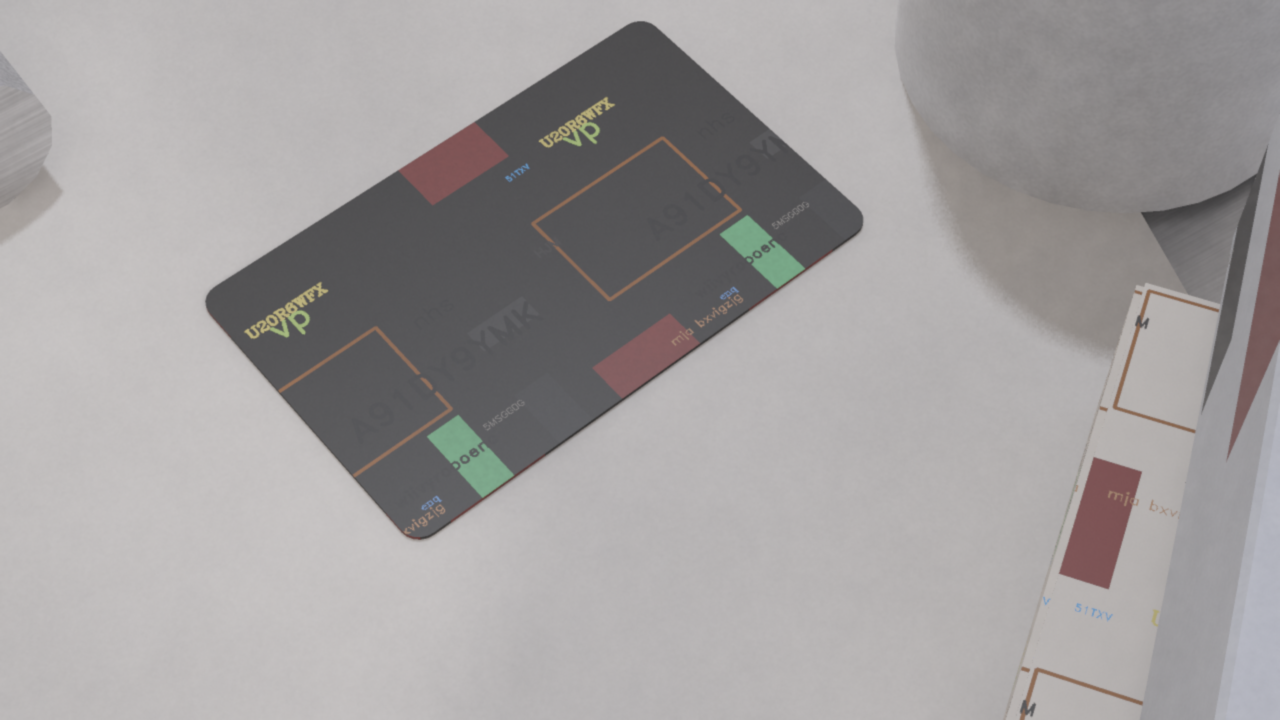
[request] In this picture, how far from the camera is the card near [529, 274], in mm?
[reply] 324 mm
[request] At what distance from the camera does pixel [499, 25] appear, in mm?
[reply] 351 mm
[request] How far into the scene is pixel [675, 73], counting from the camera, in mm?
[reply] 345 mm
[request] Estimate the camera's range to pixel [1255, 676]. (Unit: mm)
[reply] 188 mm
[request] I need to know if pixel [146, 649] is closer than 200 mm to the camera. Answer yes or no.
[reply] no
[request] Please report the distance between the lens and pixel [842, 462]. (Unit: mm)
[reply] 307 mm
[request] Less than 200 mm between the lens and pixel [1175, 201]? Answer yes or no.
[reply] no
[request] Along the viewing direction, how far away is pixel [297, 239], in mm?
[reply] 327 mm
